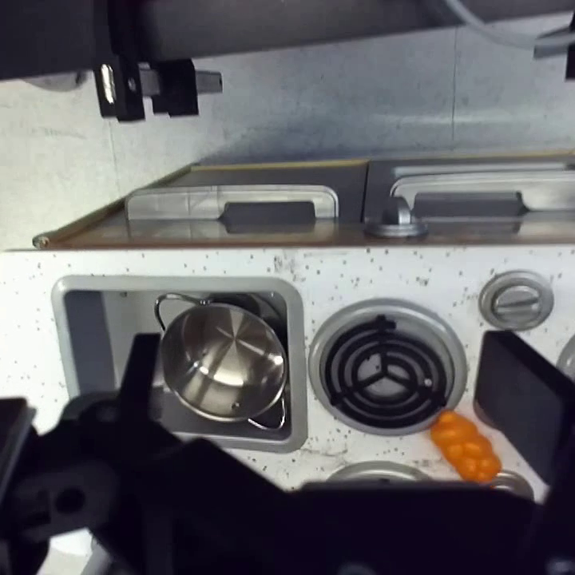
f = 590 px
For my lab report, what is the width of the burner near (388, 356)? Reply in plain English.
I'd estimate 5.0 in.
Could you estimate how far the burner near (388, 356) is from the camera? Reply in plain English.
I'd estimate 20.2 in.
